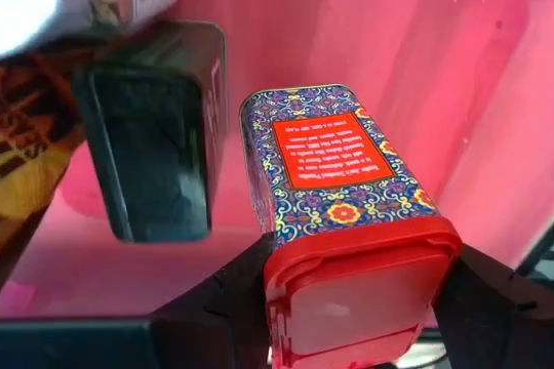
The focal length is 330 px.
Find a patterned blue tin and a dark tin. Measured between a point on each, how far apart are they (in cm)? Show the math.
Patterned blue tin: at (332, 168), depth ≈ 9.0 cm
Dark tin: at (153, 133), depth ≈ 8.9 cm
Gap in the image plane ≈ 4.9 cm
Depth gap = 9.0 - 8.9 = 0.1 cm
Distance = √(gap in the image plane² + depth gap²) = √(4.9² + 0.1²) = 4.9 cm
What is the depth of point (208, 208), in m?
0.107
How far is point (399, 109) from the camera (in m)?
0.188
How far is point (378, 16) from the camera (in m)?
0.158
